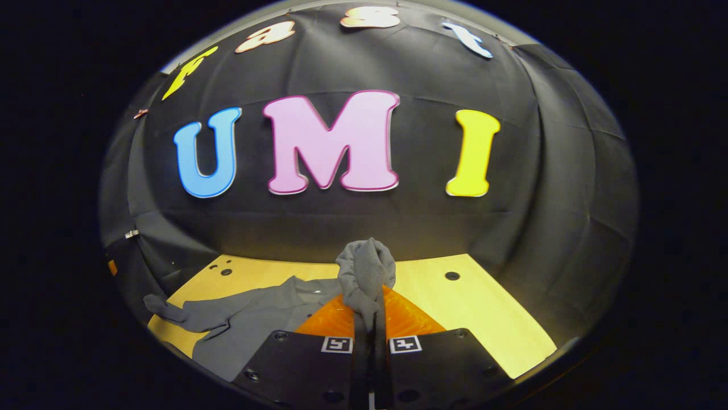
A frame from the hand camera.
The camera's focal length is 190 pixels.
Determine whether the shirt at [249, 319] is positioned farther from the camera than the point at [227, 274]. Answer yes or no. no
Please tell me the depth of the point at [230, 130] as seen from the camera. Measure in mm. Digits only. 381
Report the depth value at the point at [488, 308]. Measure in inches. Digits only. 13.3
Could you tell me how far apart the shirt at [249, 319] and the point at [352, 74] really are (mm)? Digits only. 800
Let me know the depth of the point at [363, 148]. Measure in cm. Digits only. 44.2
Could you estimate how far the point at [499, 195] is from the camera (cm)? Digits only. 53.5
